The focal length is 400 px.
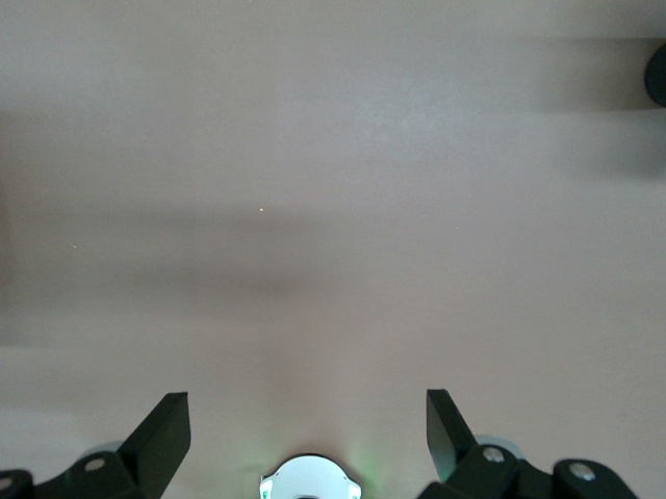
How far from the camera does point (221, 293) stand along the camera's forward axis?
67.3 centimetres

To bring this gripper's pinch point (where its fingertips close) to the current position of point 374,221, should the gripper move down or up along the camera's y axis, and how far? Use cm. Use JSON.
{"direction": "up", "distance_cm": 10.6}

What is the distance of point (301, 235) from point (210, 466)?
0.479m

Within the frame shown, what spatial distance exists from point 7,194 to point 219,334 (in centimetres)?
40.3

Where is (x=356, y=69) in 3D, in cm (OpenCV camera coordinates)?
(3.0, -26.7, 58.8)

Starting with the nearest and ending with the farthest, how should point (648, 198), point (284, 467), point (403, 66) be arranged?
point (403, 66) < point (648, 198) < point (284, 467)

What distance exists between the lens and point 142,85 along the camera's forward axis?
23.55 inches

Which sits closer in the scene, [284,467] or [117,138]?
[117,138]

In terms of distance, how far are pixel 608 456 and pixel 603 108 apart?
2.023 feet

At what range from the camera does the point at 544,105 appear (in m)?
0.596

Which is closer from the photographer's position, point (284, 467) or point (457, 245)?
point (457, 245)

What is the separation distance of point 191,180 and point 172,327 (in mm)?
256

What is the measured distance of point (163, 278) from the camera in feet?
2.192

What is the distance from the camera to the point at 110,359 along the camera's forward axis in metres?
0.705

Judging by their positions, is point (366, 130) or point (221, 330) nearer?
point (366, 130)

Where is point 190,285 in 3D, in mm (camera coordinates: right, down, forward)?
(-241, 57, 670)

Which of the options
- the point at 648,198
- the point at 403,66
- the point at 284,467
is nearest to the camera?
the point at 403,66

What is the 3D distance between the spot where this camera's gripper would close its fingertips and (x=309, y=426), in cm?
62.4

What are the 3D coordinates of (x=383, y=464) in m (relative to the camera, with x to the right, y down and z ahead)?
(0.089, 0.398, 0.746)

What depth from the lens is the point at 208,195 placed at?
63.5cm

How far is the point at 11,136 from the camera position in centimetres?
61.8

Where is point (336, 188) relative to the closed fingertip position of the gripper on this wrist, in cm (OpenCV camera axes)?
(1.2, -15.7, 46.6)

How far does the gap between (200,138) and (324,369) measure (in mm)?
432

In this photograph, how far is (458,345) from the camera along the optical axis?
0.687m

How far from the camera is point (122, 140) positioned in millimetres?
617

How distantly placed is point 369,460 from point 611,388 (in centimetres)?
44.8

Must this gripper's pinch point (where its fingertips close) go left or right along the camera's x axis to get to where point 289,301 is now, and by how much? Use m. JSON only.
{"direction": "left", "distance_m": 0.066}
